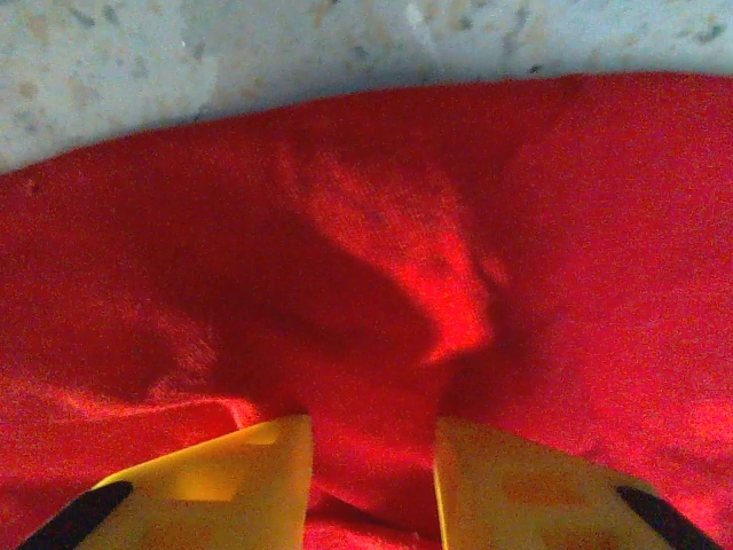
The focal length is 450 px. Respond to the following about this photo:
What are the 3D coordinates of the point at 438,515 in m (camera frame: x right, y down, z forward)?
(0.017, 0.058, 0.107)

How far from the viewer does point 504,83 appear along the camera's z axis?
0.216 ft

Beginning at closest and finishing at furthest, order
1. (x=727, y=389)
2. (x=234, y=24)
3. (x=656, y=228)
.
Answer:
1. (x=234, y=24)
2. (x=656, y=228)
3. (x=727, y=389)

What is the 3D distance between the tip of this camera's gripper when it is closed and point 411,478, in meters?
0.02

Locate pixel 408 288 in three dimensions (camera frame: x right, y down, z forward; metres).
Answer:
(0.007, 0.002, 0.078)

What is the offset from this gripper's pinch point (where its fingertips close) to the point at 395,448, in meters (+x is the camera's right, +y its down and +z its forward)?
(0.005, 0.003, 0.002)

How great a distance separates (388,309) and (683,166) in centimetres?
5.5

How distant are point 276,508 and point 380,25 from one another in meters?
0.07

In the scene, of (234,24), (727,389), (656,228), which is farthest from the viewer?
(727,389)

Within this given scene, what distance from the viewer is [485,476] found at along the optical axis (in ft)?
0.21

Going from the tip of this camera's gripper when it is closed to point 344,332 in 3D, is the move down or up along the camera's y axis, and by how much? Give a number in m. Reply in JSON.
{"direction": "up", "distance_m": 0.024}

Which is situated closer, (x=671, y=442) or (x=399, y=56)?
(x=399, y=56)

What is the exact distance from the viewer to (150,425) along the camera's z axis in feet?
0.28

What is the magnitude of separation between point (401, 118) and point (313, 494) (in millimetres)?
84

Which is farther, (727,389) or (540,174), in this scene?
(727,389)

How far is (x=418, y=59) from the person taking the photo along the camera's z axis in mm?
64

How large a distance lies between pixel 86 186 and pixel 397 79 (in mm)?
47

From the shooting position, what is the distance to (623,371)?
0.10 m

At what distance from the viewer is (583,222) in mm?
76

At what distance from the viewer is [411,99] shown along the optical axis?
2.53 inches

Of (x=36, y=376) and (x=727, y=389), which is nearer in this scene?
(x=36, y=376)

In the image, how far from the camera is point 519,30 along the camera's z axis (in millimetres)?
64

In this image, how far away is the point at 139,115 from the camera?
6.2cm

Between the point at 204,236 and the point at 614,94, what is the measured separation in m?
0.07

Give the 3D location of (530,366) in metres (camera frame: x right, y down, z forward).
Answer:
(0.033, 0.019, 0.090)

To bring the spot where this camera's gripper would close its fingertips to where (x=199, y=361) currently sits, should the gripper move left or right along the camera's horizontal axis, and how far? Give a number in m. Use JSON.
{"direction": "left", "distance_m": 0.031}

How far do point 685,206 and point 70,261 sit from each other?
0.338 feet
